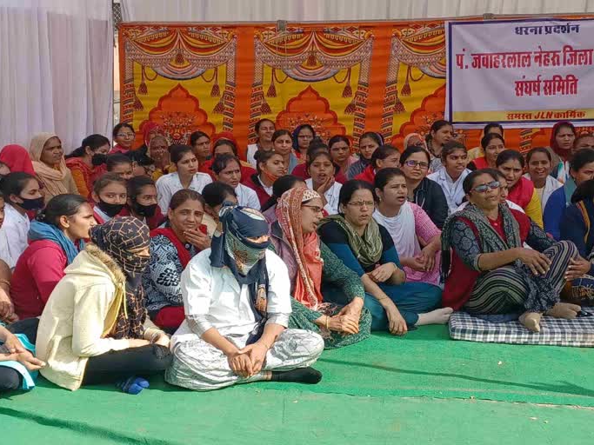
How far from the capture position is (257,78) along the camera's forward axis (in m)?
8.42

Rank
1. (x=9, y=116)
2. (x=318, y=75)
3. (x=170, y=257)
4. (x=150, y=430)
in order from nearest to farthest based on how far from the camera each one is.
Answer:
(x=150, y=430) < (x=170, y=257) < (x=9, y=116) < (x=318, y=75)

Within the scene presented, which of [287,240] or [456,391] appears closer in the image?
[456,391]

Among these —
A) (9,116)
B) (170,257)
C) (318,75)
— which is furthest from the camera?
(318,75)

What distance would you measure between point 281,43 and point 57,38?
7.02 ft

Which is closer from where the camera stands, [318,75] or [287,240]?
[287,240]

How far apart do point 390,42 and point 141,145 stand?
8.81ft

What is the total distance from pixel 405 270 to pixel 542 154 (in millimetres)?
1907

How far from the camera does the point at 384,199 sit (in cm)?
521

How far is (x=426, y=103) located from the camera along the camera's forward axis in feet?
26.8

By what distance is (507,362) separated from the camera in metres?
4.06

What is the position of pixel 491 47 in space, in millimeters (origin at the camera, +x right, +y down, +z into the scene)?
(1865, -1678, 8034)

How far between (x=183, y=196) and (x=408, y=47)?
4.38m

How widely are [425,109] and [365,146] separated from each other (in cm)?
128

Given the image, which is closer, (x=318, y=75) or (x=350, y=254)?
(x=350, y=254)

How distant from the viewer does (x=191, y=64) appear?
27.9 ft

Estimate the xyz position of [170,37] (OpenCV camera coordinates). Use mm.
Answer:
(-1284, -1869, 8509)

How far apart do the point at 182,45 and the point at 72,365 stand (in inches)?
215

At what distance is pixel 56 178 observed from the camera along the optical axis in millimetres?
6751

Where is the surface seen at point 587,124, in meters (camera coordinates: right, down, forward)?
(2.77, -0.93, 8.00)

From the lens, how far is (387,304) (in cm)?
463

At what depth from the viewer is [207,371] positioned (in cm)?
361

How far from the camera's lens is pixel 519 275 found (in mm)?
4636
